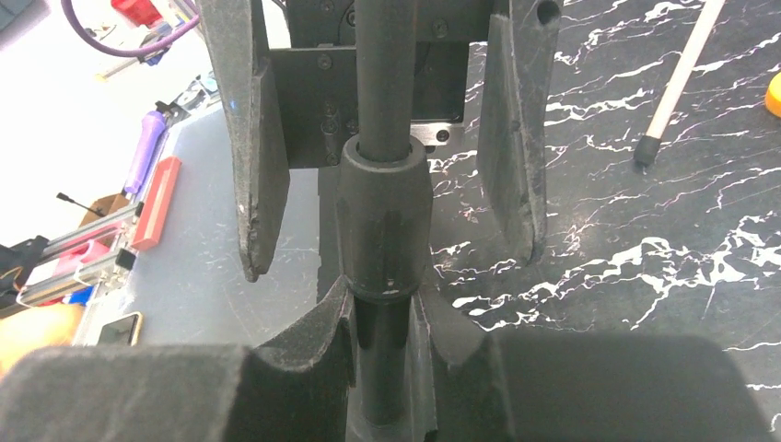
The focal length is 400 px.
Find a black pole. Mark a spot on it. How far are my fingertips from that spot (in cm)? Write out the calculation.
Where the fingertips would meet: at (386, 276), depth ≈ 14.9 cm
Black pole: at (386, 110), depth ≈ 8.9 cm
Forward = object depth - fingertip depth = 8.9 - 14.9 = -6.0 cm
Right of the fingertips ≈ 0.1 cm
Down from the fingertips ≈ -4.5 cm
Straight-line distance = sqrt(forward^2 + right^2 + down^2) = sqrt((-6.0)^2 + 0.1^2 + (-4.5)^2) = 7.5 cm
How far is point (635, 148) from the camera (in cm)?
41.6
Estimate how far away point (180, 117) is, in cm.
94.3
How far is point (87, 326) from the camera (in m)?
0.658
